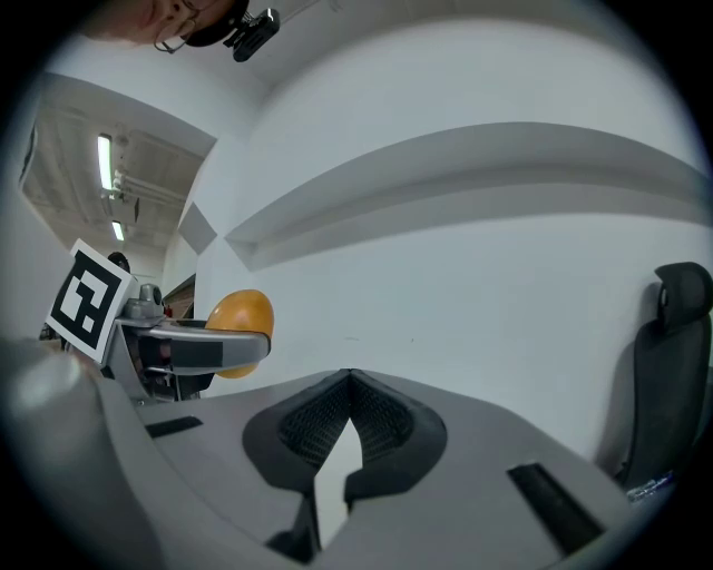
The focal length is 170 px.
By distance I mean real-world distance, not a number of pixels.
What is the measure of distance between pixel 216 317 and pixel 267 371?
2.217 feet

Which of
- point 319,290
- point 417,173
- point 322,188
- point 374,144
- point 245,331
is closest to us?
point 245,331

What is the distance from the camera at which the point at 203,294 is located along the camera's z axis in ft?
2.244

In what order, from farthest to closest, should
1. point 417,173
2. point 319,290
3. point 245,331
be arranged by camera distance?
point 319,290, point 417,173, point 245,331

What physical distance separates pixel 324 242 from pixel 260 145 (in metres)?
0.703

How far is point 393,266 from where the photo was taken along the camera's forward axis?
451 millimetres

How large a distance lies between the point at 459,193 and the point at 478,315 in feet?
1.069

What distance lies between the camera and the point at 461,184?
38.1 centimetres

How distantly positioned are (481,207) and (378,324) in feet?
1.376

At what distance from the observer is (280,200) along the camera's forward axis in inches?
19.36

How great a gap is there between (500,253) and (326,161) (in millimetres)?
504

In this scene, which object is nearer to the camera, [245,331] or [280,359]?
[245,331]

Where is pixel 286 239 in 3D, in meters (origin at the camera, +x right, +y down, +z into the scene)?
(-0.294, -0.193, 0.672)

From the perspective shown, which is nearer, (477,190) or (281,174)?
(477,190)

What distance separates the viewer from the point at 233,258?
724 millimetres

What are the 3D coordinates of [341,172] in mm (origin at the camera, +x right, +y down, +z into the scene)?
(-39, -301, 396)

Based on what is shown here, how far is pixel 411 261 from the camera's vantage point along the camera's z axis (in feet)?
1.408

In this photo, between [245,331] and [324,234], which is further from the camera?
[324,234]

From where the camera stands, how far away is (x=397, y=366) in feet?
1.356

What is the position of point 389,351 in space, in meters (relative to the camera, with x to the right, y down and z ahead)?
(0.089, 0.177, 0.429)

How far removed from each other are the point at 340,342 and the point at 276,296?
350 millimetres

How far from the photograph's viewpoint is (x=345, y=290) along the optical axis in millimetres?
512

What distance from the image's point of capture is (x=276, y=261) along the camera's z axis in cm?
68.9
